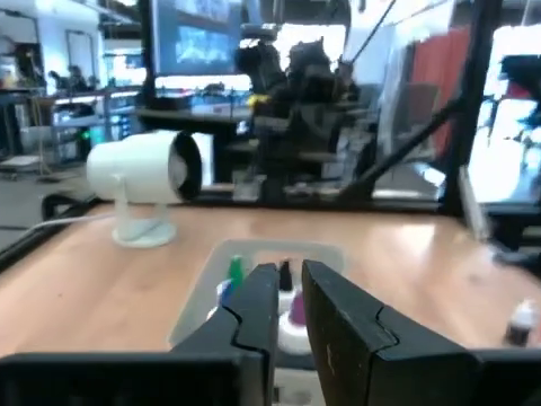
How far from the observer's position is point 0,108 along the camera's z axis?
352.4cm

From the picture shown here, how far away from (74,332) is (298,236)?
14.69 inches

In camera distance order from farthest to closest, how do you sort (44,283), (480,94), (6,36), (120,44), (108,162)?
(120,44) → (6,36) → (480,94) → (108,162) → (44,283)

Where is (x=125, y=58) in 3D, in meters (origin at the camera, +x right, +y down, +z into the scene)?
(-1.776, -1.774, 4.381)

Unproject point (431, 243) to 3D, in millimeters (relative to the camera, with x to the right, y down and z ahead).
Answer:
(272, 68, 632)

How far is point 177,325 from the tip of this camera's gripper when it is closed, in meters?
0.184

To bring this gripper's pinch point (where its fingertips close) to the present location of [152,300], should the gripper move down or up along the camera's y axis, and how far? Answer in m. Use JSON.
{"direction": "down", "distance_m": 0.097}

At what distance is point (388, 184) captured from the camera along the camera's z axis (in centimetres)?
83.0

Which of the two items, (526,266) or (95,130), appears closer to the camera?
(526,266)

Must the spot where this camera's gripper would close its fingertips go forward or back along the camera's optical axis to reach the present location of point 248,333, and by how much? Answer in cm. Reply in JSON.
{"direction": "back", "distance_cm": 4.7}

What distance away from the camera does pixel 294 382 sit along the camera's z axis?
23.3 cm

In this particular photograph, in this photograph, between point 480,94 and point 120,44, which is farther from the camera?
point 120,44

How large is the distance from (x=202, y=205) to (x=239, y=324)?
70.7 cm

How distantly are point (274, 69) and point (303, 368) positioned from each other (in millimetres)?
615

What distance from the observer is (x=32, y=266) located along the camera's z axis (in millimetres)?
488

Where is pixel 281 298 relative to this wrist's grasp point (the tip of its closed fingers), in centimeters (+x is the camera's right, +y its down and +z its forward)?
(0.3, 4.8, 15.1)

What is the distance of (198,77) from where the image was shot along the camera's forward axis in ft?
4.504

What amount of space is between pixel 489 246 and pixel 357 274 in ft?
0.893

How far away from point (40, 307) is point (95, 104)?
13.796ft

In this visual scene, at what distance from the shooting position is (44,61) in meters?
3.988

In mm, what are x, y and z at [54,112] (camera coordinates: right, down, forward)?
(-2296, -965, 3753)

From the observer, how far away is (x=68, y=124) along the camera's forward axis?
3.872m

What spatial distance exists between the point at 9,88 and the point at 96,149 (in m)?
3.854

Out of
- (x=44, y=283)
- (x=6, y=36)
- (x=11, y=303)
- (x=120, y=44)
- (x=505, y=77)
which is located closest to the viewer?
(x=11, y=303)

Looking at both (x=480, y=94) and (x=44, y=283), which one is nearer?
(x=44, y=283)

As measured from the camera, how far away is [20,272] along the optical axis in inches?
18.50

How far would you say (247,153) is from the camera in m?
1.079
